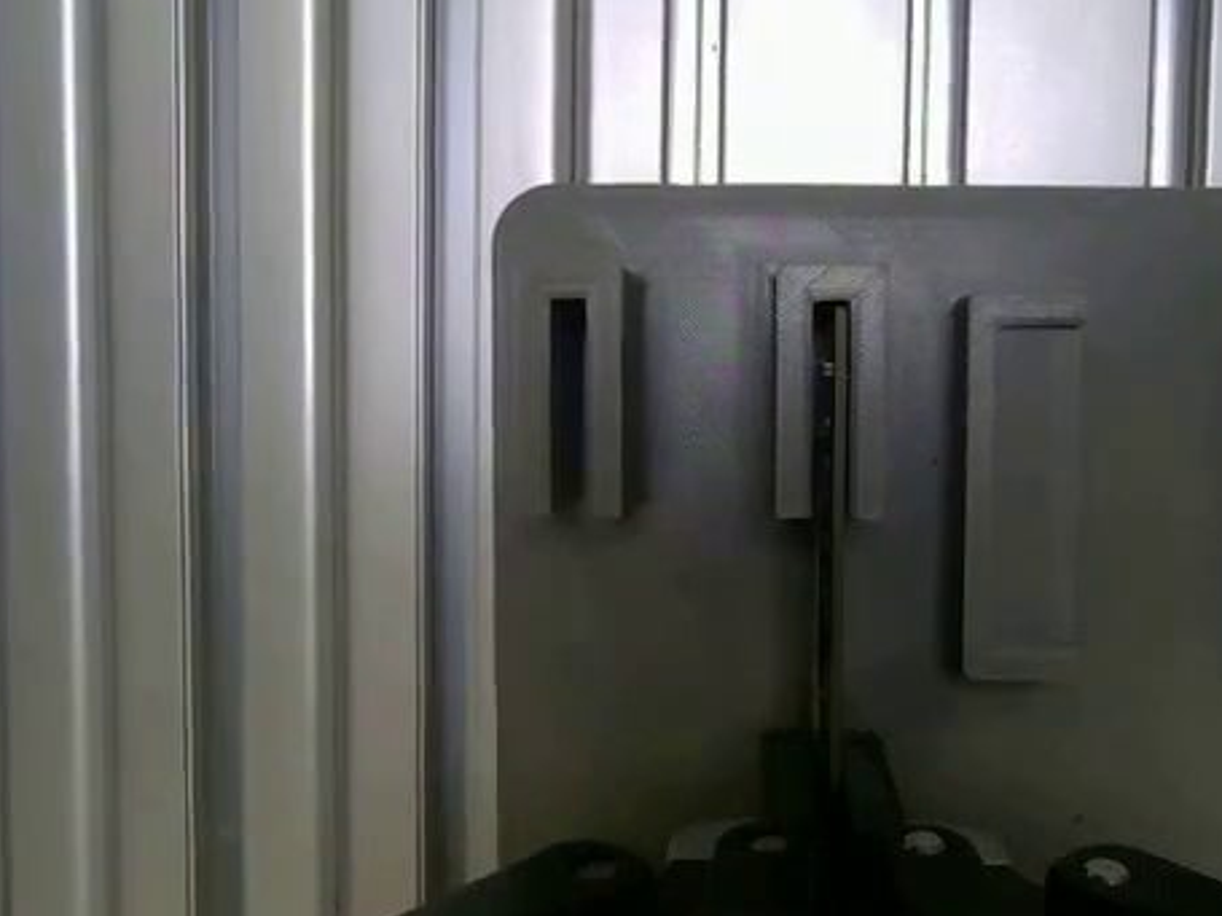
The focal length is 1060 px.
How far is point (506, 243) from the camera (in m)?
0.164
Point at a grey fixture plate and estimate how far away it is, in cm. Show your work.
Position in the image: (1051, 667)
Endpoints: (1045, 861), (1052, 193)
Apparent size = √((1052 − 1045)² + (861 − 193)²) = 668 px
Physical size ≈ 10.6 cm
Depth = focal length × physical size / apparent size = 1060 × 10.6 / 668 = 16.8 cm
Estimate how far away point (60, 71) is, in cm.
17.3
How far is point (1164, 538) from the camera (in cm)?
16.5
